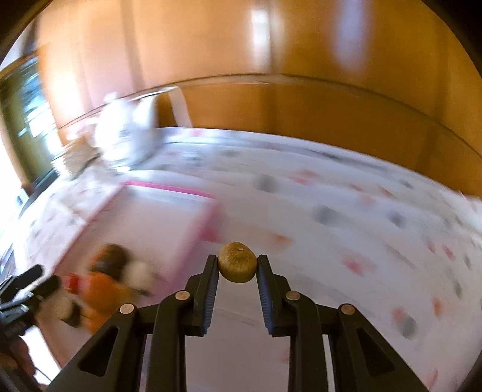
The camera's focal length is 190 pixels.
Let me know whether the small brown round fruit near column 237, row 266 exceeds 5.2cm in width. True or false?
False

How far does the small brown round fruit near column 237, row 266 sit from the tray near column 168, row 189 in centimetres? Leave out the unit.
19.5

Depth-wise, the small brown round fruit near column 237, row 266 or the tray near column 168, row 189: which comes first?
small brown round fruit

